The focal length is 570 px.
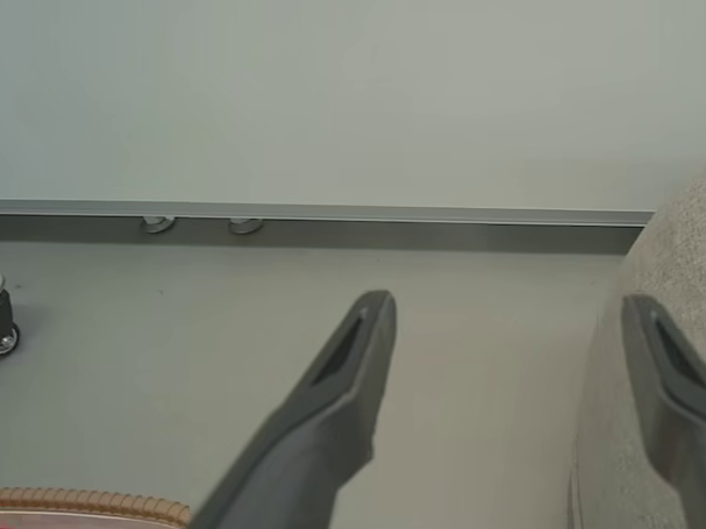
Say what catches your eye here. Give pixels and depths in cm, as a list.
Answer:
- pale wall (325, 21): 46.9 cm

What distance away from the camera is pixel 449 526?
42.8 centimetres

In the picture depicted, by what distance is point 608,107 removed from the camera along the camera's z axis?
45.9 centimetres

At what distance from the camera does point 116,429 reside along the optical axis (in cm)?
55.4

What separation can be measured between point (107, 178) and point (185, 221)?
4.96 inches

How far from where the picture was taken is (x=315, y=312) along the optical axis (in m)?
0.608

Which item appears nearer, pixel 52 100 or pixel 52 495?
pixel 52 495

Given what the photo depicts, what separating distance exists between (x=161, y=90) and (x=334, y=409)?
525 millimetres

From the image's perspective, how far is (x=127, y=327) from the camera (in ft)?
2.104

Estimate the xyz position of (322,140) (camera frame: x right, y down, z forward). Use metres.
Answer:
(-0.025, -0.116, 0.550)

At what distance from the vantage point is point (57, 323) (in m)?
0.662

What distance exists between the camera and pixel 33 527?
14.36 inches

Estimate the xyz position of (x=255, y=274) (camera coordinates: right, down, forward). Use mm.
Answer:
(-102, 12, 665)

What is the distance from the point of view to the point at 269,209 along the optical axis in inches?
24.69

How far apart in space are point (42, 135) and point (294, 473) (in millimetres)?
629

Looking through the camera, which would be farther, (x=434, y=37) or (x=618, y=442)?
(x=434, y=37)

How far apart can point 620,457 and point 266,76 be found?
42.9cm

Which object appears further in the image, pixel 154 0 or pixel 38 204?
pixel 38 204
